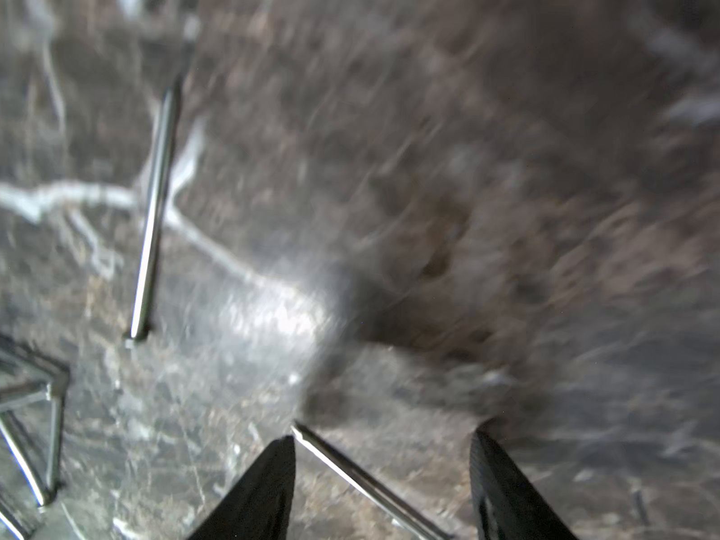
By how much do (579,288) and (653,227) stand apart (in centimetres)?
1.8

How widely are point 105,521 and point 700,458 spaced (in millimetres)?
253

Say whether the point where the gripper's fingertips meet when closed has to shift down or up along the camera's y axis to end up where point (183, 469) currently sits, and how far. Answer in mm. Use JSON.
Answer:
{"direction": "down", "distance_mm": 26}

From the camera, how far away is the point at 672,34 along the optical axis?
0.05 metres

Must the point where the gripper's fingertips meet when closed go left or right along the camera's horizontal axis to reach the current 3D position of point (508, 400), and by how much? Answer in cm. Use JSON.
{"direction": "right", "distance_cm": 3.6}

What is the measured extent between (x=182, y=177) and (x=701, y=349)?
0.442 ft

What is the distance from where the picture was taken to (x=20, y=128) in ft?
0.29

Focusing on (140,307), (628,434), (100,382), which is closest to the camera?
(628,434)

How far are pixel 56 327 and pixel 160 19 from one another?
10.6cm

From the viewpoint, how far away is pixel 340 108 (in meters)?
0.07

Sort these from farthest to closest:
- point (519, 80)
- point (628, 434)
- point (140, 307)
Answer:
point (140, 307) > point (628, 434) > point (519, 80)

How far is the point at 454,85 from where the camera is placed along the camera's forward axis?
0.200ft

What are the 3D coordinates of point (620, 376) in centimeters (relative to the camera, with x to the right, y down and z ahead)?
(6.8, 2.6, 7.4)

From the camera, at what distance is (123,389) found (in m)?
0.12

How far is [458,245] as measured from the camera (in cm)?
7.2

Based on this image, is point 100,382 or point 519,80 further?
point 100,382

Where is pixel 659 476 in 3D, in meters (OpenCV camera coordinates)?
(0.087, 0.056, 0.081)

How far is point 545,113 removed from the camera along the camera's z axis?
0.193 feet

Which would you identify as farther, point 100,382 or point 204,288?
point 100,382

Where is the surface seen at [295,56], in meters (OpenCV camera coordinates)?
(-0.013, -0.042, 0.066)

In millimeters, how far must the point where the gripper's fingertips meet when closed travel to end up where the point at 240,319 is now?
58

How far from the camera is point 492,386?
3.27 inches

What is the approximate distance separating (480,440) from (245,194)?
0.09 m

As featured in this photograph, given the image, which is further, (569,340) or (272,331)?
(272,331)

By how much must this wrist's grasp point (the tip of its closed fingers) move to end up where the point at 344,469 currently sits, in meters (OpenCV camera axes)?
(-0.012, 0.014, 0.015)

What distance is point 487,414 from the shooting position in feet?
0.28

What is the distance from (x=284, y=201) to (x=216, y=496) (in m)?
0.13
